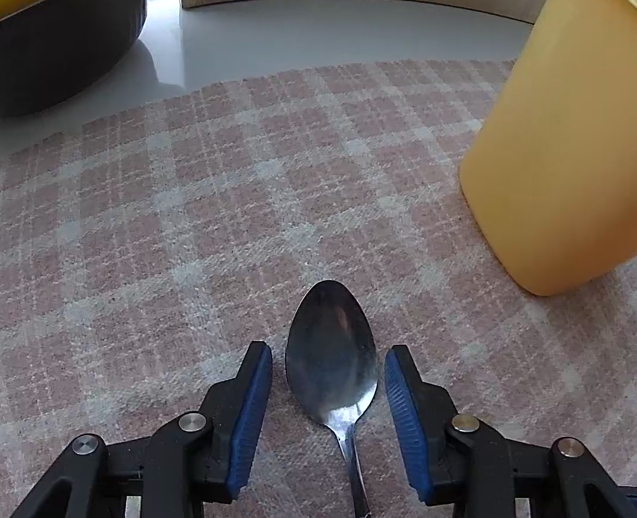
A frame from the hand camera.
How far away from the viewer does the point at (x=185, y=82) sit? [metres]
Somewhere near 0.189 metres.
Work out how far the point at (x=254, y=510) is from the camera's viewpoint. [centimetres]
10.1 centimetres from the camera.
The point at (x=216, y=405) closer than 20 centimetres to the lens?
yes
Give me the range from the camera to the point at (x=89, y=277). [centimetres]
Approximately 12.7 centimetres.
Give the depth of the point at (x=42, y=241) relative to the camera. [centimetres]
That's 12.9 centimetres.
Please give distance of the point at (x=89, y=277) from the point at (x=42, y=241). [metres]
It comes to 0.034 metres.
